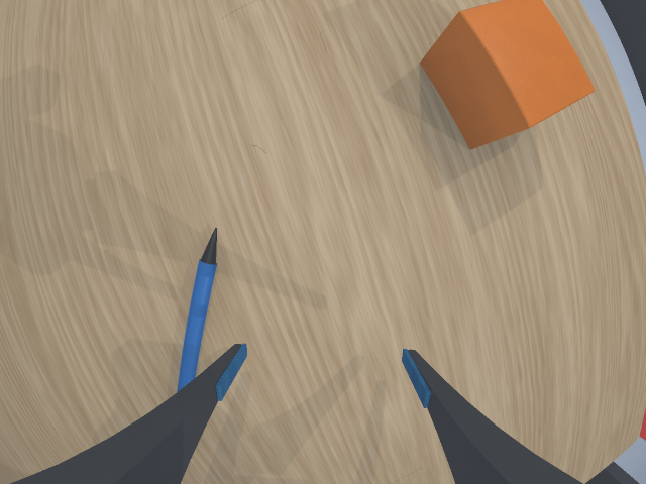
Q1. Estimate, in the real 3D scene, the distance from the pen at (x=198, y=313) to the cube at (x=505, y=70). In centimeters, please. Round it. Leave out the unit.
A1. 16

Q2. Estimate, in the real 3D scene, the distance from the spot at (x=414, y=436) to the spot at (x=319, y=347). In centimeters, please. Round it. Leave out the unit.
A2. 8

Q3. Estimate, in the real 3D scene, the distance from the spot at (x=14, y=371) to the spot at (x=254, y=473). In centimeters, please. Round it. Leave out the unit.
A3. 19

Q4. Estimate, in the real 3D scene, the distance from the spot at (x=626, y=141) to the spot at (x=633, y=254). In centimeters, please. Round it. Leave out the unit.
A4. 8

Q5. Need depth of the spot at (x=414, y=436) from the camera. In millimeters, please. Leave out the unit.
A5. 163

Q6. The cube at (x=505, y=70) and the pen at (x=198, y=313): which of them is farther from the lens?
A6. pen

